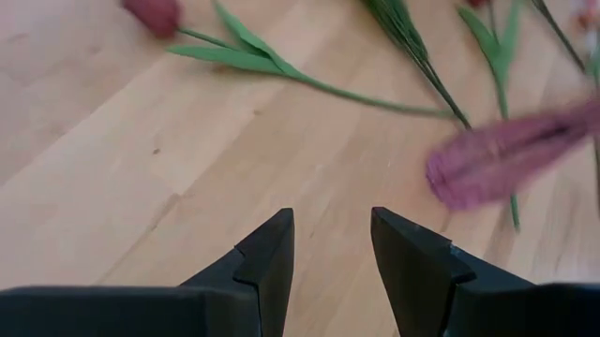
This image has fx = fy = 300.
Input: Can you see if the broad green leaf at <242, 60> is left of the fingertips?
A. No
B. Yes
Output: B. Yes
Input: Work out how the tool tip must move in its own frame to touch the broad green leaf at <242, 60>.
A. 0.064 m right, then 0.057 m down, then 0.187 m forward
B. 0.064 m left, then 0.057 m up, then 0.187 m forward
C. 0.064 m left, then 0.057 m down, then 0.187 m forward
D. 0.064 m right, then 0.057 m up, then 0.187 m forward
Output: B. 0.064 m left, then 0.057 m up, then 0.187 m forward
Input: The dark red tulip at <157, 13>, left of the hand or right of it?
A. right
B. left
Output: B. left
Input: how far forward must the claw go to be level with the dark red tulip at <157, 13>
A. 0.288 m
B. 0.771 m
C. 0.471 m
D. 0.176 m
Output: D. 0.176 m
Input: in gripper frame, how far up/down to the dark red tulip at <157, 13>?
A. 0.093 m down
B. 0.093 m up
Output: B. 0.093 m up
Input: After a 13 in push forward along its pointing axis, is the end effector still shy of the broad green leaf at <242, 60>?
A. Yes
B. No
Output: B. No
